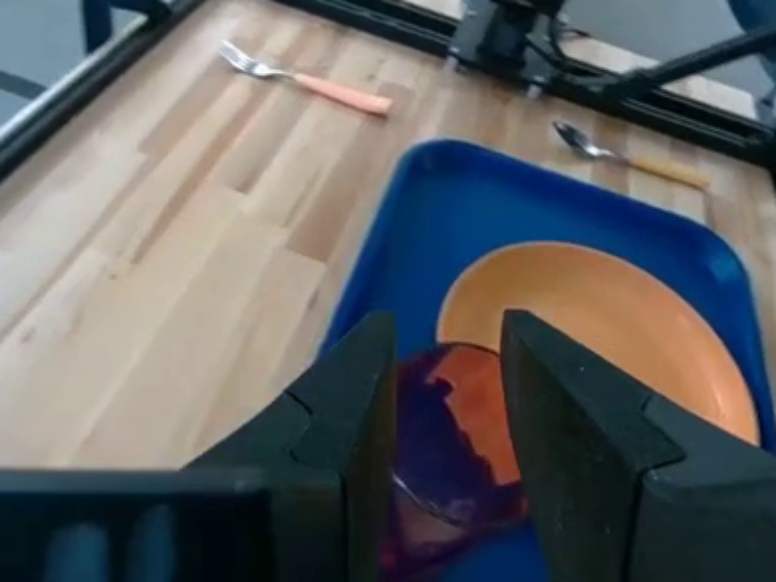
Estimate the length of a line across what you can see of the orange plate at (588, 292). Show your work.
Actual size ≈ 23.9 cm
Edges: (459, 276), (738, 368)
Apparent size = √((738 − 459)² + (368 − 276)²) = 294 px
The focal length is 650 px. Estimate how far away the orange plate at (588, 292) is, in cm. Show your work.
Distance from the camera = focal length × actual size / apparent size = 650 × 23.9 / 294 = 52.8 cm
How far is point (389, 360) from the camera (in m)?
0.087
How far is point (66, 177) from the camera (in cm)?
55.4
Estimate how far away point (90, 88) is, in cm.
62.5
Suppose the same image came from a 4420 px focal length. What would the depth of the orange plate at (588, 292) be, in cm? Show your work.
Distance from the camera = focal length × actual size / apparent size = 4420 × 23.9 / 294 = 359.3 cm
